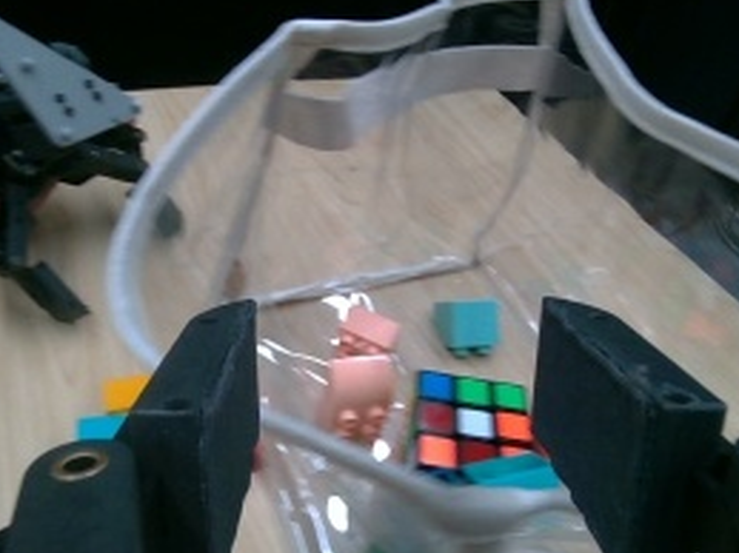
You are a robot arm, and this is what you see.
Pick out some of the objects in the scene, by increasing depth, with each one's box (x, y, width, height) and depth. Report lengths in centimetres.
1. teal toy block: [462, 453, 100, 37], 24.7 cm
2. teal toy block: [77, 413, 49, 29], 28.5 cm
3. rubik's cube: [411, 371, 134, 114], 28.7 cm
4. yellow block: [103, 373, 48, 40], 30.0 cm
5. pink toy block: [317, 353, 80, 92], 31.7 cm
6. pink toy block: [337, 305, 62, 54], 35.2 cm
7. teal toy block: [434, 299, 65, 60], 38.4 cm

